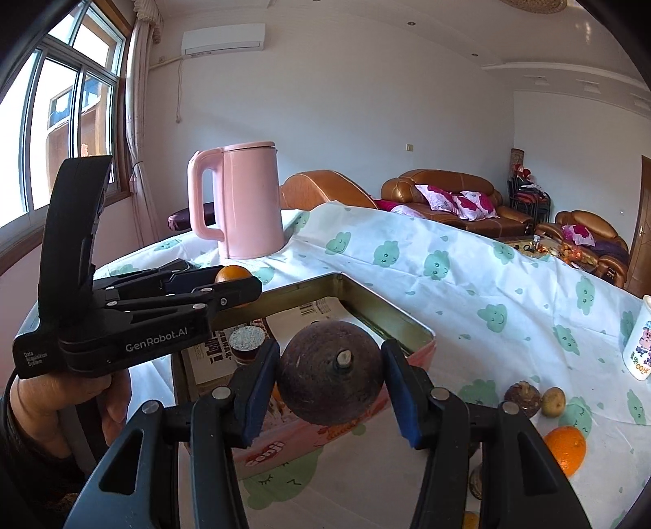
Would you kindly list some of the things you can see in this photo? I can see a pink pitcher, a rectangular tin, a dark round fruit or vegetable, some orange fruit, a patterned cloth, brown sofas and black grippers.
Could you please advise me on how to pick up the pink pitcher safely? Please grip it firmly by its side handle and keep it upright in case there is liquid inside.
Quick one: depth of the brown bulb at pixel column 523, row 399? ~0.143m
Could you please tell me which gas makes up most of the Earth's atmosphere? Nitrogen
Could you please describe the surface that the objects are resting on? They are resting on a white cloth printed with green cartoon-like shapes.
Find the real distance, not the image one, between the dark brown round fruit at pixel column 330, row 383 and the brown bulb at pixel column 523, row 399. ~0.180m
